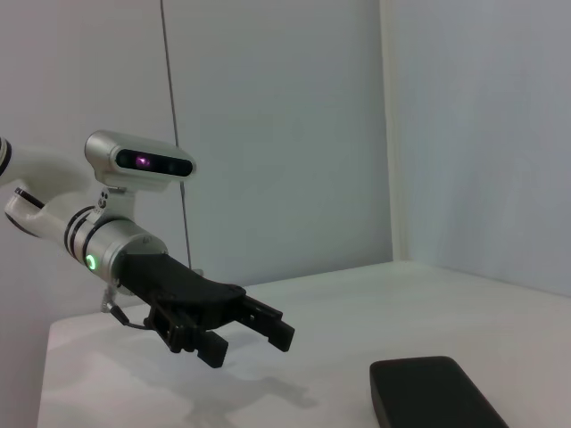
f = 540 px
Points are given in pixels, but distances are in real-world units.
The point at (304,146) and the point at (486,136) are 257 millimeters apart.
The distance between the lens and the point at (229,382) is 472 millimeters.
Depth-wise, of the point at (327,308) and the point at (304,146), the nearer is the point at (327,308).
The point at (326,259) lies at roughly 864 millimeters from the camera.
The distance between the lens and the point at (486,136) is 709 millimeters.
